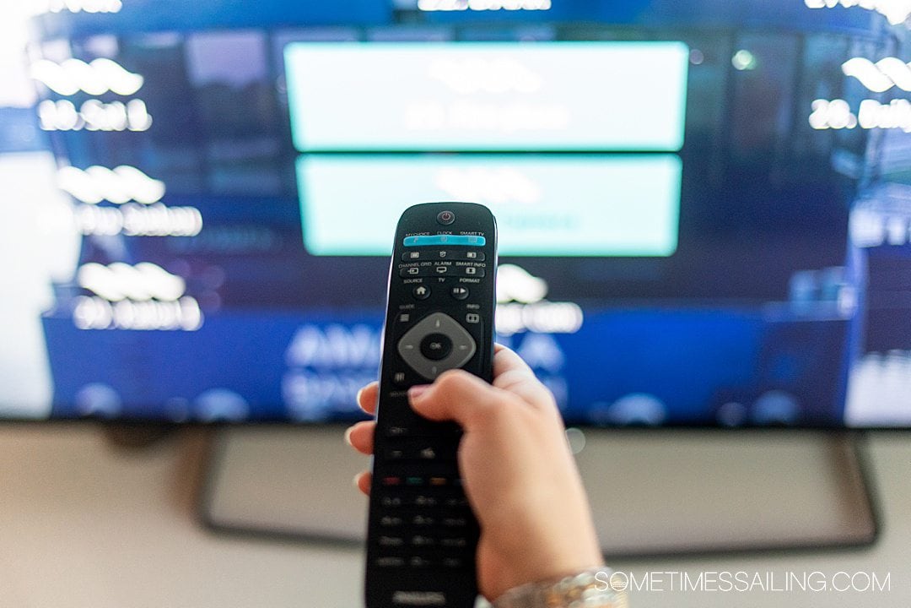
the television stand at (614,476) estimated length: 70.0 cm
the television stand at (614,476) depth value: 109.6 cm
